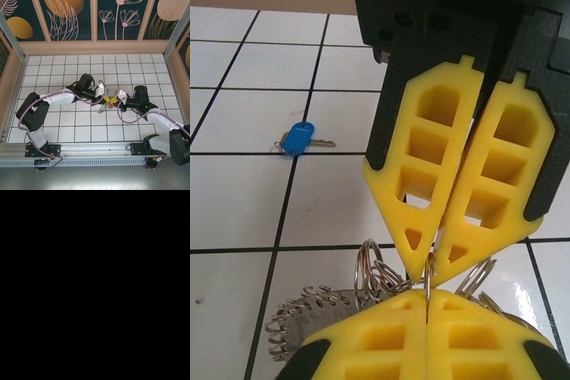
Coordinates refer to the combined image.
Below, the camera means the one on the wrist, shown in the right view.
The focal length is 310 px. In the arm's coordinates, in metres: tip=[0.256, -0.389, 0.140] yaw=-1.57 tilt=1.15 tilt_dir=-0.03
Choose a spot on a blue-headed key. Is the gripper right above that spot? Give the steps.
Blue-headed key: pixel (299, 142)
Going straight down, the gripper lands at: (411, 378)
Offset right in the image ~ -0.113 m
Offset up in the image ~ 0.192 m
Image right, in the arm's axes = (cos(yaw), sin(yaw)) = (cos(-1.57), sin(-1.57)) = (0.001, -1.000)
Image up, in the arm's axes = (-sin(yaw), cos(yaw)) = (1.000, 0.001)
Move = offset right * image right + offset up * image up = -0.113 * (0.001, -1.000) + 0.192 * (1.000, 0.001) = (0.192, 0.113) m
New position = tip + move = (0.256, -0.389) + (0.192, 0.113) = (0.448, -0.276) m
Distance to move = sqrt(0.192**2 + 0.113**2) = 0.223 m
Lined up (within 0.02 m)? 0.223 >= 0.02, so no
